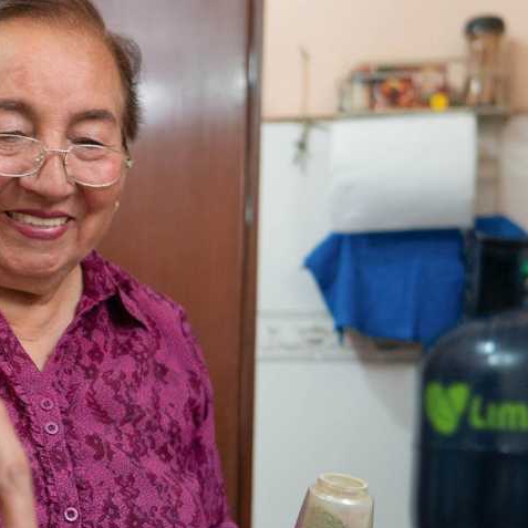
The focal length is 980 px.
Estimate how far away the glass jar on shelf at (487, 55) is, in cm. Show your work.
Opposite edges: (485, 13), (484, 109)
Actual span ~ 18.5 cm
Apparent span = sqrt((485 - 484)**2 + (109 - 13)**2) = 96 px
Depth = focal length * actual span / apparent span = 980 * 18.5 / 96 = 188.9 cm
